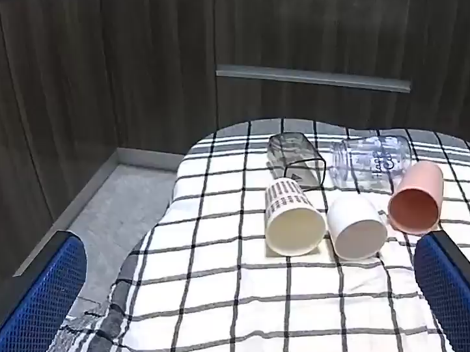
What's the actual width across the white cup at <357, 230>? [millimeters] Close to 62mm.
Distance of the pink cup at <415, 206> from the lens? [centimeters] It's roughly 51.4cm from the lens.
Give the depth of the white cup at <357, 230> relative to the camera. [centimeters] It's 44.9cm away.
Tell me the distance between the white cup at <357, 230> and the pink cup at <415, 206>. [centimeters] My estimate is 12.2cm.
